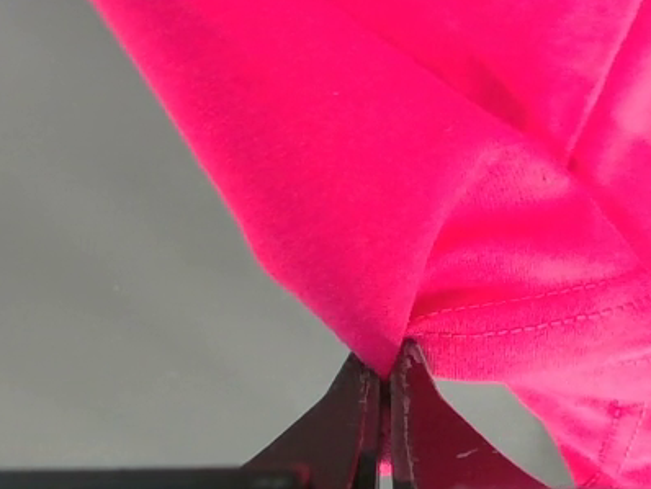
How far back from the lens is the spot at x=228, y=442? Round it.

26cm.

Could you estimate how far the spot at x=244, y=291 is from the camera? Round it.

21cm.

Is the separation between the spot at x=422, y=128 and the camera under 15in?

Yes.

